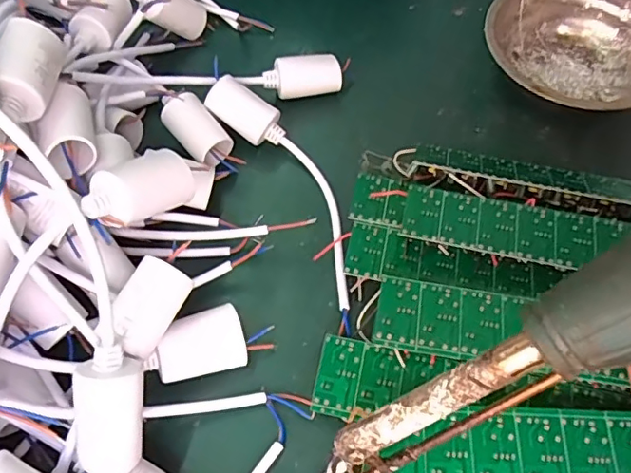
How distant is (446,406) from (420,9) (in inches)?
14.33

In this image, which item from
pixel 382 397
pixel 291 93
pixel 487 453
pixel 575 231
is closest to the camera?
pixel 487 453

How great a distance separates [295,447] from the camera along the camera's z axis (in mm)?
271

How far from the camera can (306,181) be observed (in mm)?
360

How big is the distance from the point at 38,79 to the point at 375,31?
10.93 inches

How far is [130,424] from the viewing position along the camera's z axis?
237 millimetres

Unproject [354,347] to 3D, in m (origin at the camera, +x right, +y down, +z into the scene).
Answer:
(0.020, 0.056, 0.279)

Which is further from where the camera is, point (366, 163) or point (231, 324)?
point (366, 163)

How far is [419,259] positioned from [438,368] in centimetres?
6.3

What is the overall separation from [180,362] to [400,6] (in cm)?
34.6

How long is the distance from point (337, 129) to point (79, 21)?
0.18 meters

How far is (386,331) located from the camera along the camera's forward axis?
26.8cm

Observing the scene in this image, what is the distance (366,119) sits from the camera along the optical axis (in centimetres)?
39.3

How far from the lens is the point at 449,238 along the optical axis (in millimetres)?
295

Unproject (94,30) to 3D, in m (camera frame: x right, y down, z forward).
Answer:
(-0.140, -0.131, 0.347)

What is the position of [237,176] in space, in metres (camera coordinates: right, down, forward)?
(-0.053, -0.041, 0.369)

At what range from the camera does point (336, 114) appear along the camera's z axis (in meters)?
0.39

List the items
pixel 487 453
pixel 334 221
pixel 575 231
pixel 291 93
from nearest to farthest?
1. pixel 487 453
2. pixel 575 231
3. pixel 334 221
4. pixel 291 93

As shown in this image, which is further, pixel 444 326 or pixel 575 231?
pixel 575 231

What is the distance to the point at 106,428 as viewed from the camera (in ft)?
0.77

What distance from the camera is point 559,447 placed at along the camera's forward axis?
9.40 inches

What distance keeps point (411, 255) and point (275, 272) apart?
0.08 metres

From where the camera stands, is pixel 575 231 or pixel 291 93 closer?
pixel 575 231
